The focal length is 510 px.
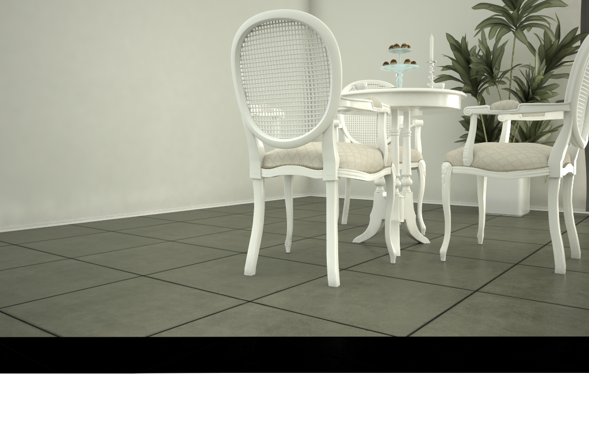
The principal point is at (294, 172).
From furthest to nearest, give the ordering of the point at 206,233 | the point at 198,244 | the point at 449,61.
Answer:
the point at 449,61, the point at 206,233, the point at 198,244

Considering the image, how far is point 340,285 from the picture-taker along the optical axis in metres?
2.00

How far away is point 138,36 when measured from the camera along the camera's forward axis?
13.7ft

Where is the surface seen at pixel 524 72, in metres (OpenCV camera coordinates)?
(2.09, -0.91, 4.61)

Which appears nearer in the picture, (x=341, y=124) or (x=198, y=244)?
(x=198, y=244)

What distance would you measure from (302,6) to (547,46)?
9.29 ft

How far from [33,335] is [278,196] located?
425cm

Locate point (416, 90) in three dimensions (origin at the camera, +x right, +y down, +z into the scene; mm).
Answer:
(581, -391, 2413)

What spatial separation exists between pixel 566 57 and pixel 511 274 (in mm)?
3007

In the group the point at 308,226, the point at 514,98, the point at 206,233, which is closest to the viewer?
the point at 206,233

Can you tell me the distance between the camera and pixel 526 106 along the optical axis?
2.18 meters

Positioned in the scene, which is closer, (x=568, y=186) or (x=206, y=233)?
(x=568, y=186)

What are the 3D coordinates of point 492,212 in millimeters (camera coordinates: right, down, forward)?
(1657, 332, 4246)

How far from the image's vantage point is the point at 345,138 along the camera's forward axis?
3682 mm

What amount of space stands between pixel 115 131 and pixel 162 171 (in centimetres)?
56

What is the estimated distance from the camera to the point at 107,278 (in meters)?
2.10

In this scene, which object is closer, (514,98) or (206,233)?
(206,233)

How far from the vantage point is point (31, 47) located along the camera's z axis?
138 inches

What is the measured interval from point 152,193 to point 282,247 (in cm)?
192

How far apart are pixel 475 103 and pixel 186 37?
9.15 feet

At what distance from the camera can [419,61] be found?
522 cm

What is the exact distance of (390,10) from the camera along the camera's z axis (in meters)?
5.40

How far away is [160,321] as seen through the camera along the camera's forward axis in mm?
1574
